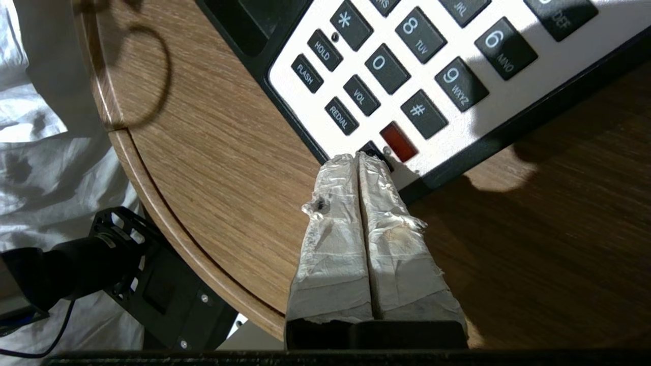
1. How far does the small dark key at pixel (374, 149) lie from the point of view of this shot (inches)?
5.0 inches from the camera.
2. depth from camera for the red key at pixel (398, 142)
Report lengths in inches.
Around 4.8 inches.
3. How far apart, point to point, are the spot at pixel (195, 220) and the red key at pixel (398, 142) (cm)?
That's roughly 18.1 centimetres.
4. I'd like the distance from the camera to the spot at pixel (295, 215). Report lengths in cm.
Depth: 20.2 centimetres.
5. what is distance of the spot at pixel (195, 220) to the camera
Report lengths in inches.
I'd say 9.7 inches.
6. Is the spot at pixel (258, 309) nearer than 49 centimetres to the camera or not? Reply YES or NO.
YES
